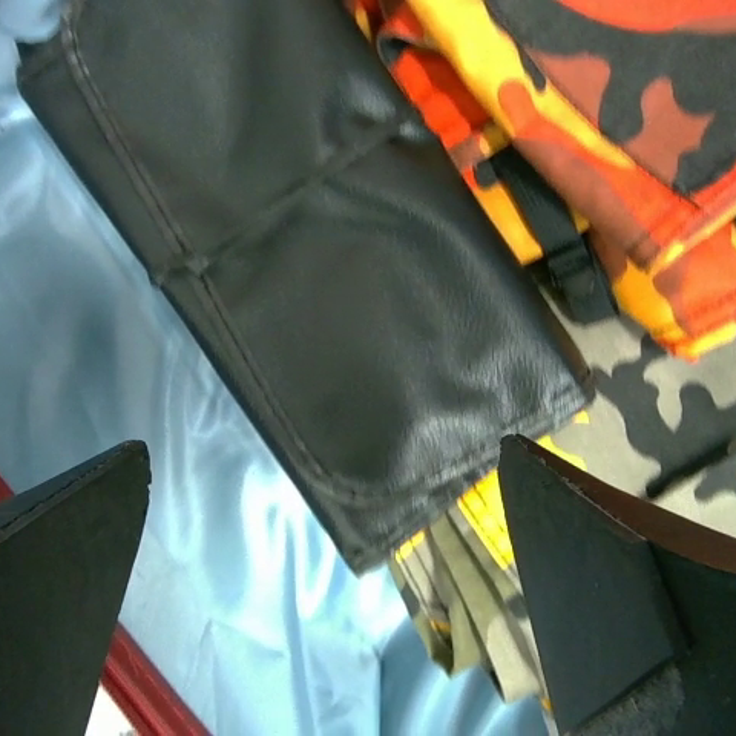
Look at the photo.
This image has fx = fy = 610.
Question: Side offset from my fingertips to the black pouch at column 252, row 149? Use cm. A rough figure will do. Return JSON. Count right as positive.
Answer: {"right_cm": -3}

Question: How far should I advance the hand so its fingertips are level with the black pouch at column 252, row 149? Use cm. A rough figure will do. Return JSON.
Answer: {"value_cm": 11}

